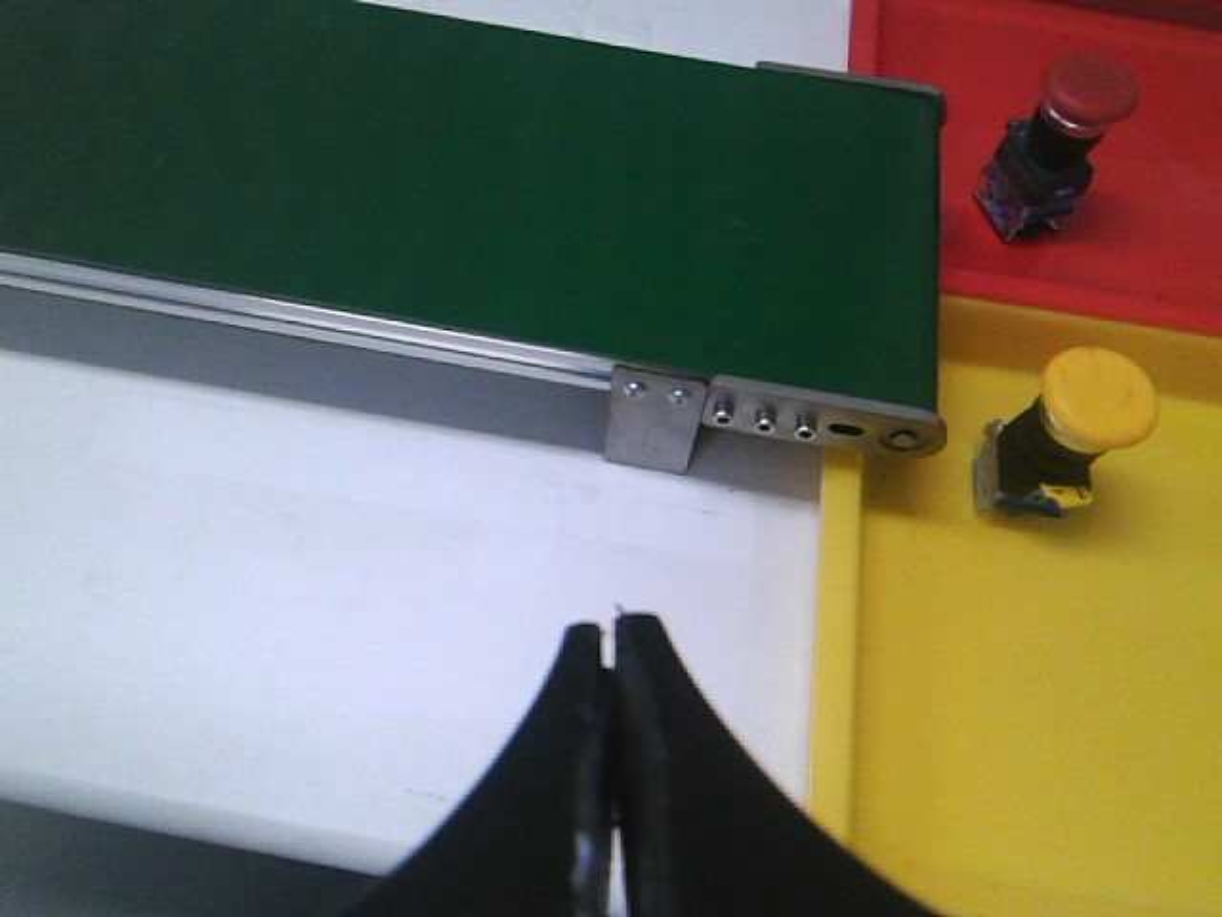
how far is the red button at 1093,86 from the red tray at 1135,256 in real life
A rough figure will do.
96 mm
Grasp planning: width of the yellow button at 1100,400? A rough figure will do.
36 mm
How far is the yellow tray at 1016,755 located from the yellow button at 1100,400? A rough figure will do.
126 mm
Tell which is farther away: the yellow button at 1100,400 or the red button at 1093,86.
The red button
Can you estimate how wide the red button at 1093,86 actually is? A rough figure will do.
36 mm
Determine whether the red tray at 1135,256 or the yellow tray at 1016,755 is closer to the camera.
The yellow tray
